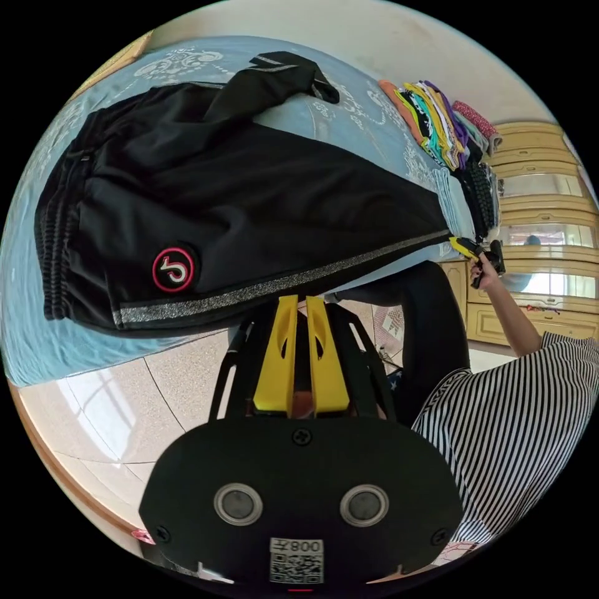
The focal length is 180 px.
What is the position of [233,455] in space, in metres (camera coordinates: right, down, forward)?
(-0.022, 0.047, 0.040)

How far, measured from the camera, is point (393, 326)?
1.258 m

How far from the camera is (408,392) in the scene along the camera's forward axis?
336 millimetres

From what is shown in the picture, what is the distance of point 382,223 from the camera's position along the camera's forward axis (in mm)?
309

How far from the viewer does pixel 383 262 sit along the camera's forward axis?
1.029ft

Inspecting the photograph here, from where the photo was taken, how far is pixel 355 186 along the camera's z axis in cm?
27.6

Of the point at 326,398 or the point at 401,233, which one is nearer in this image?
the point at 326,398

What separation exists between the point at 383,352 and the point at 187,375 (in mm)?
1246

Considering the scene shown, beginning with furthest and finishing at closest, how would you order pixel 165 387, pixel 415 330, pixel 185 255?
pixel 165 387
pixel 415 330
pixel 185 255

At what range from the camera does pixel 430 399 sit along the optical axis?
10.80 inches

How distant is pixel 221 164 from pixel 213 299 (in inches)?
6.91

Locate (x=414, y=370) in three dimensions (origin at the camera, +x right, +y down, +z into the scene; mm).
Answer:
(282, 166, 371)

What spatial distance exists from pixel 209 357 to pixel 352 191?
78.7cm

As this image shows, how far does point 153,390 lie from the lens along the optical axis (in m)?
0.567

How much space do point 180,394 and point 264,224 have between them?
842mm

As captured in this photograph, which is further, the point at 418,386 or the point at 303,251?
the point at 418,386

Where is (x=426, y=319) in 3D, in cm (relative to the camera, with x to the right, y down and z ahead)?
(32.9, 4.0, 39.7)

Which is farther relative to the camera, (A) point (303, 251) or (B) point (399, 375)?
(B) point (399, 375)

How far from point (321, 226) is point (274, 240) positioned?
8.0 centimetres

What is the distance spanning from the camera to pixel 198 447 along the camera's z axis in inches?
1.58

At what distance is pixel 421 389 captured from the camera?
31.7cm

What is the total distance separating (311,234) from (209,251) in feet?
0.457

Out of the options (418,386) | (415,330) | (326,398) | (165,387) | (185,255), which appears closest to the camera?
(326,398)
